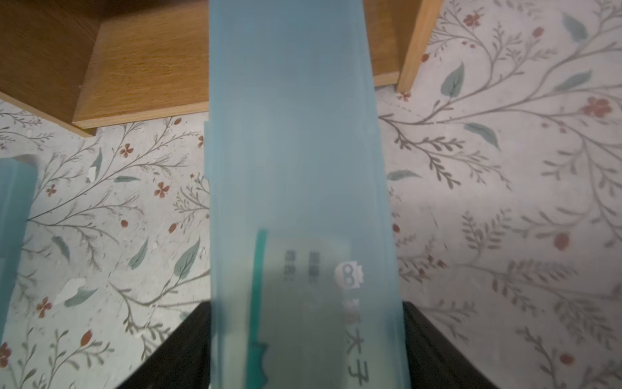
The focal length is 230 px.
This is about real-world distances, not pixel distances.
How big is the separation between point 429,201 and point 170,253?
0.206 meters

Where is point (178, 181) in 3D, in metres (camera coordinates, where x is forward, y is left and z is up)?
(0.202, 0.121, 0.012)

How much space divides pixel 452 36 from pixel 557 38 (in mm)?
74

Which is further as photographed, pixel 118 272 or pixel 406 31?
pixel 118 272

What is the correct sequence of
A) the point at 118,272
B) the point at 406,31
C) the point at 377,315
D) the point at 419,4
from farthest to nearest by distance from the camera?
the point at 118,272 → the point at 406,31 → the point at 419,4 → the point at 377,315

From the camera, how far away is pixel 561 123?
0.163 metres

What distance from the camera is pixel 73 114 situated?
0.213 m

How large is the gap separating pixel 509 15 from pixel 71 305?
0.431 m

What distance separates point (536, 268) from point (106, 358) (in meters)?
0.306

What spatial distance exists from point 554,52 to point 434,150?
118mm

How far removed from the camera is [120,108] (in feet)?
0.676

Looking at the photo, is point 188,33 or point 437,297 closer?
point 437,297

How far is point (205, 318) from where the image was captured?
0.255ft

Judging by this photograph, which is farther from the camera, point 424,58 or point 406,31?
point 424,58

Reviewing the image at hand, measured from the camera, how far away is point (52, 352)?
0.587 ft

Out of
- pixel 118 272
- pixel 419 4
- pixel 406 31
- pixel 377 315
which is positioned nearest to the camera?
pixel 377 315

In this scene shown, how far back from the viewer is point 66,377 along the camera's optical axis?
0.564ft

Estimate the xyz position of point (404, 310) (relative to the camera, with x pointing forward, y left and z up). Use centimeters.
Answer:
(8.6, -3.5, -4.0)

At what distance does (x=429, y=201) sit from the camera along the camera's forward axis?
16.4cm

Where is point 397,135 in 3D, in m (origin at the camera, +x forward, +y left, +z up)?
(0.180, -0.068, 0.043)

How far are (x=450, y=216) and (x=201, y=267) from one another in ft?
0.617

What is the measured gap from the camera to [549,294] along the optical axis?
0.461ft

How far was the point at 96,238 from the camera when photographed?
0.200 meters
